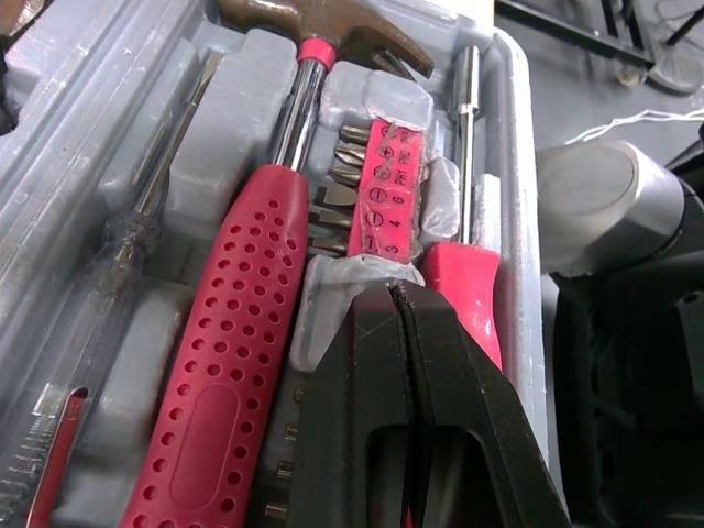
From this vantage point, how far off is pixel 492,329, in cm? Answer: 10.7 cm.
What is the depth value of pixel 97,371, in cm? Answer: 8.6 cm.
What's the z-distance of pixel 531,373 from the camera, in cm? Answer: 10.5 cm.
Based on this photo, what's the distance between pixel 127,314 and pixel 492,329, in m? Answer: 0.084 m.
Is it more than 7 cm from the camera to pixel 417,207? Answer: Yes.
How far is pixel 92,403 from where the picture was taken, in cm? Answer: 8.2 cm.
